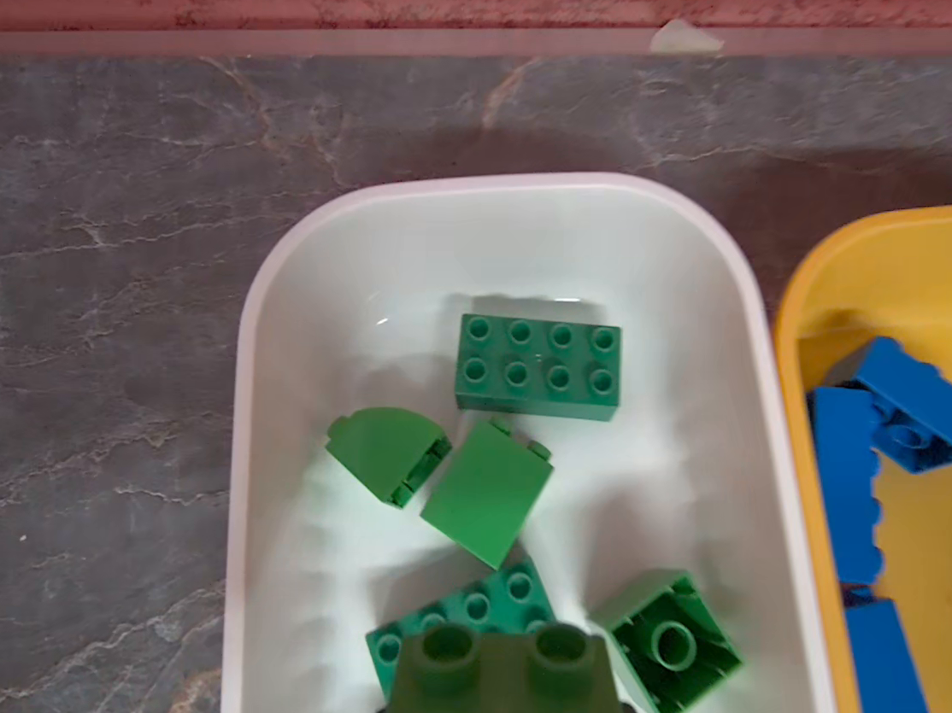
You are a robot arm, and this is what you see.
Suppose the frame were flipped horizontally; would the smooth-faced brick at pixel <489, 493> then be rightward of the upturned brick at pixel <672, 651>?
Yes.
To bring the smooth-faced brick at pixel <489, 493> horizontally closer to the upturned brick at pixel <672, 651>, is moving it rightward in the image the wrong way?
No.
